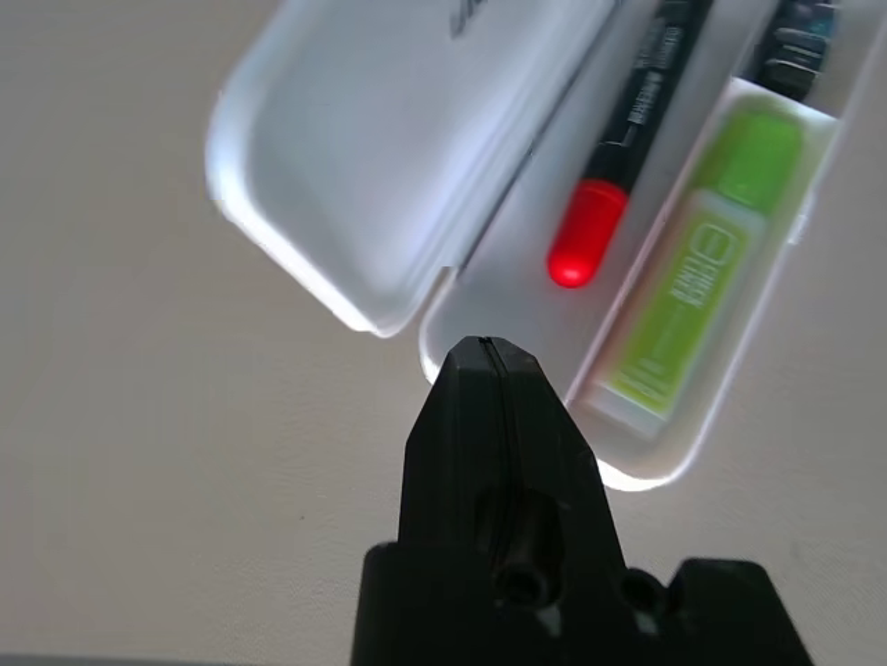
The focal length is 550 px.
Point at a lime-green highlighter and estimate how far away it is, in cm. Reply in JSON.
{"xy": [743, 176], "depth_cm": 17.3}
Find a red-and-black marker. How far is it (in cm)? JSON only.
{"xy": [599, 201], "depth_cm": 17.2}
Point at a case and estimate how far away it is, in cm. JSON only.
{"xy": [398, 144], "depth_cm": 14.3}
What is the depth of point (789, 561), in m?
0.152
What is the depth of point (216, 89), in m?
0.212
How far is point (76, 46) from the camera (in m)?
0.221
